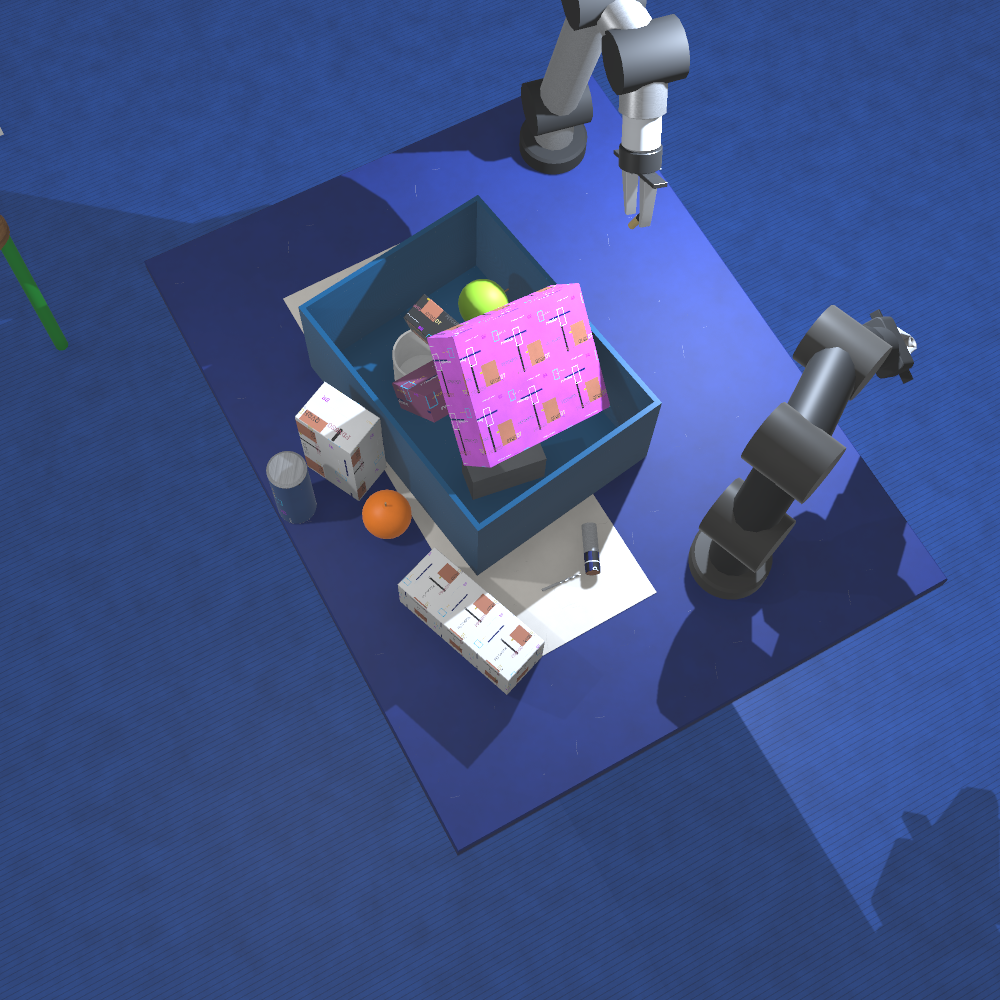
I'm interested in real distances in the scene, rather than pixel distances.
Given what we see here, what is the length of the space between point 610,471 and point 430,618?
324 mm

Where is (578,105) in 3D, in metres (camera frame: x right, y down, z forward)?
(0.115, -0.577, 2.057)

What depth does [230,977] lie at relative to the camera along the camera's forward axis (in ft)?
8.485

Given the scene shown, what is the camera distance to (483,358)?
1749mm

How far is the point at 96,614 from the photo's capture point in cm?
284.4

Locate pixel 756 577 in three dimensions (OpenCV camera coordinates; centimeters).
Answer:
(34.5, 10.4, 188.9)

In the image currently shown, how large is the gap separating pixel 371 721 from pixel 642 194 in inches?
53.07

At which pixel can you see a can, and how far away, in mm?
(291, 487), 1820 mm

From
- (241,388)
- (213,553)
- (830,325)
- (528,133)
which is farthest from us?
(213,553)

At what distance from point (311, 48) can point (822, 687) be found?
192.4 cm

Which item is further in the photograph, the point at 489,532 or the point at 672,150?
the point at 672,150

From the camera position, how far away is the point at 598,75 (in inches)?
133.24

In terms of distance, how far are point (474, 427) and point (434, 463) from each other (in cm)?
22.9

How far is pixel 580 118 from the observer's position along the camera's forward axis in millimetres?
2073

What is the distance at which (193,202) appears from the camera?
3.222 metres

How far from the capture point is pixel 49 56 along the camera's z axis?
336.9 cm

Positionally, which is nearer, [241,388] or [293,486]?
[293,486]

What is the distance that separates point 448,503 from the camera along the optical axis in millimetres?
1807
